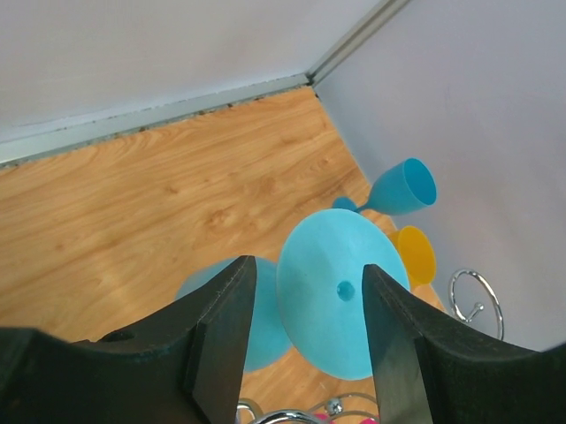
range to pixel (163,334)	7.2 cm
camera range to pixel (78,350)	4.3 cm
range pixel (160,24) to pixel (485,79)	52.9 cm
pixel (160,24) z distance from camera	39.4 cm
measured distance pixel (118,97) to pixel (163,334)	48.0 cm
